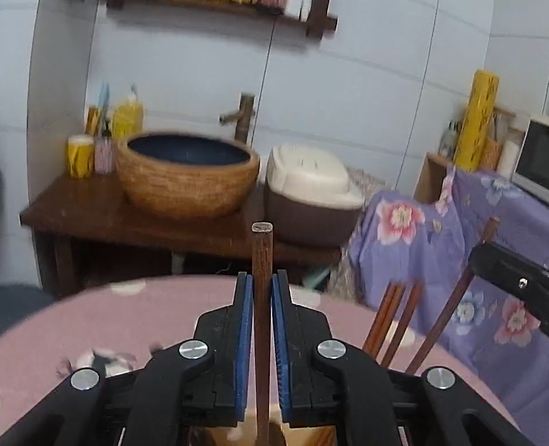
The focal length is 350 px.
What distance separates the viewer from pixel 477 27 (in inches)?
43.37

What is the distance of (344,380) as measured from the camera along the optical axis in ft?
0.245

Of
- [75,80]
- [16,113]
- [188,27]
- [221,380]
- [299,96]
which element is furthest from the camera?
[299,96]

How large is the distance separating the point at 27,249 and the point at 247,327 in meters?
0.960

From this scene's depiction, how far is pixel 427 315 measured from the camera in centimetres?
84.3

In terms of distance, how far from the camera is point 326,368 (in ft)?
0.262

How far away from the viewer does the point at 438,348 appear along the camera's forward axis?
56.2cm

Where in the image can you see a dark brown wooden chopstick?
(262, 261)

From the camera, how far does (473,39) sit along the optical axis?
112.4cm

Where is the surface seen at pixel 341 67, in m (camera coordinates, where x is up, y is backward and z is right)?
(0.532, -1.114, 0.237)

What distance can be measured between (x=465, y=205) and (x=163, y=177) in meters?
0.942

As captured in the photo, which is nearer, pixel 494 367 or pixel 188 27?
pixel 494 367

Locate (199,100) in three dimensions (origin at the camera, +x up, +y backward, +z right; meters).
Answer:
(0.401, -1.086, -0.245)

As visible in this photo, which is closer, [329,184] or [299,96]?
[329,184]

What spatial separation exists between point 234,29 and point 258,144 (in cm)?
40.3

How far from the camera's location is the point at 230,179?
0.804 metres

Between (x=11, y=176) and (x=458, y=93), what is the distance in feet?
5.132

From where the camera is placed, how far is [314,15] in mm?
976
